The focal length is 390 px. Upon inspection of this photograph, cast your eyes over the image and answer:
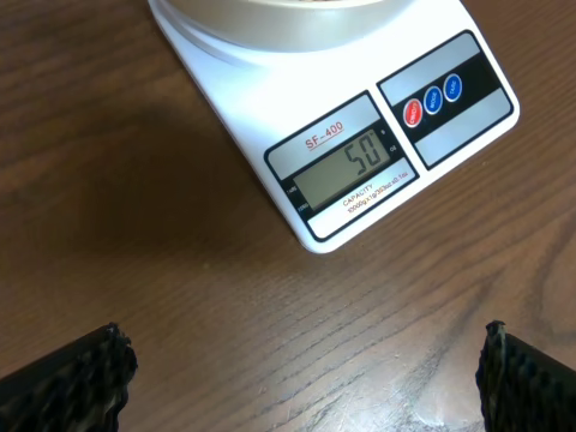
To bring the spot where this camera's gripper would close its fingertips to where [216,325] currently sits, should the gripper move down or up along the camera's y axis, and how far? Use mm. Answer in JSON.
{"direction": "down", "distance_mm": 23}

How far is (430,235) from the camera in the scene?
22.2cm

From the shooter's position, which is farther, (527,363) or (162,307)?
(162,307)

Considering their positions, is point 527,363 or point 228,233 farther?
point 228,233

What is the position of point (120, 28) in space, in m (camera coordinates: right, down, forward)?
(-0.093, -0.104, 0.220)

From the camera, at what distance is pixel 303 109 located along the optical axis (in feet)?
0.658

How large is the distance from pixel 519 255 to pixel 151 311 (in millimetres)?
211

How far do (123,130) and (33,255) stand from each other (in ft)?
0.253

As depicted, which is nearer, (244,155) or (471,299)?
(244,155)

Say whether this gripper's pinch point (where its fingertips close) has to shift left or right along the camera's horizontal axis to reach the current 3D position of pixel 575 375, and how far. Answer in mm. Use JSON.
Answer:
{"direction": "right", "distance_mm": 50}

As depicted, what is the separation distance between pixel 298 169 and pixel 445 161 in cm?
8.5

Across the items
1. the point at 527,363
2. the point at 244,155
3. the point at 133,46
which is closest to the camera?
the point at 527,363

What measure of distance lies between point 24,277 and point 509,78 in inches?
11.81

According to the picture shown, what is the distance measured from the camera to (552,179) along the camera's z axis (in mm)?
235

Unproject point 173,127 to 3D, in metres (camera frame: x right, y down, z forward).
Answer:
(-0.062, -0.048, 0.215)

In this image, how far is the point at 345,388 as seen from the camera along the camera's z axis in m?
0.207

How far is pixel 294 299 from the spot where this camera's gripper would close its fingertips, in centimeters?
11.5

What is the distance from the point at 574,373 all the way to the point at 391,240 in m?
0.150

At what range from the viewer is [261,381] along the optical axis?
0.666 feet

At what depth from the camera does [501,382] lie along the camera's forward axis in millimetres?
90

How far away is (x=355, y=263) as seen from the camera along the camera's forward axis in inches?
8.50

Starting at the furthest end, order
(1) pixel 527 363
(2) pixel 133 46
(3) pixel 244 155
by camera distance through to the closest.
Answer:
1. (2) pixel 133 46
2. (3) pixel 244 155
3. (1) pixel 527 363

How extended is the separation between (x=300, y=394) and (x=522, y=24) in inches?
10.59

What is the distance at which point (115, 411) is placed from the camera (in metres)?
0.097

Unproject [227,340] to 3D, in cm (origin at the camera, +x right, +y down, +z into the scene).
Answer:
(-3.1, 6.4, 20.4)

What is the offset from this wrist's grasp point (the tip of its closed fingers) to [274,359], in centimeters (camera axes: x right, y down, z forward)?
(-1.1, 4.1, 11.0)

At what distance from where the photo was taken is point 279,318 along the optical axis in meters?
0.208
